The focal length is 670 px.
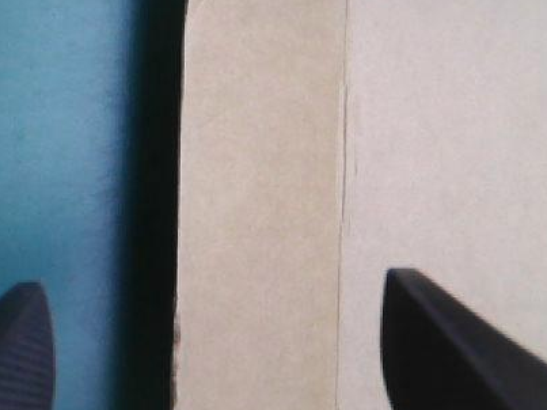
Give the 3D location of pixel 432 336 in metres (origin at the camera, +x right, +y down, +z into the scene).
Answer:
(0.022, 0.018, 0.100)

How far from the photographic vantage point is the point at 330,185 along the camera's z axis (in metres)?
0.298

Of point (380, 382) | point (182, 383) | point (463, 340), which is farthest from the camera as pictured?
point (380, 382)

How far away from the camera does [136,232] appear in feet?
0.878

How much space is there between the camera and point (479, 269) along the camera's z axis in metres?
0.356

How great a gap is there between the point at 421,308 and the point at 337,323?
20.3cm

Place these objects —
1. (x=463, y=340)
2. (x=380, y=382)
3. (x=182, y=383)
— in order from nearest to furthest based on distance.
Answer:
(x=463, y=340) → (x=182, y=383) → (x=380, y=382)

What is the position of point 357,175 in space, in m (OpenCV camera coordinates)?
(0.039, -0.014, 0.315)

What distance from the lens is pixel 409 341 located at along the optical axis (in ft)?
0.356

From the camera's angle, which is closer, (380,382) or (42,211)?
(42,211)

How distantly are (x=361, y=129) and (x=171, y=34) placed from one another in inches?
3.91

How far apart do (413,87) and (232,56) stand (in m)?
0.104

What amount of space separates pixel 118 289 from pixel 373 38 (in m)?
0.165

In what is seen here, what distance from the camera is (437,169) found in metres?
0.339

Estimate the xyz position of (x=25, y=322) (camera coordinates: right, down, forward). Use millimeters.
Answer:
(-38, 18, 102)

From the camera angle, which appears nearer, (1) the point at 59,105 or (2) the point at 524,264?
(1) the point at 59,105

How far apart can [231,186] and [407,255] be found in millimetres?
109

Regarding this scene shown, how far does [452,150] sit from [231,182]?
5.16 inches

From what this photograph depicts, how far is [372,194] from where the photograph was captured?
12.64 inches

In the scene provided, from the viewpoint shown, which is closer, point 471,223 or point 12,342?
point 12,342

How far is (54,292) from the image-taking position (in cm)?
25.3

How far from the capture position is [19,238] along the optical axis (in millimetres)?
248

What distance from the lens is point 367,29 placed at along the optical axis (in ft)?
1.038
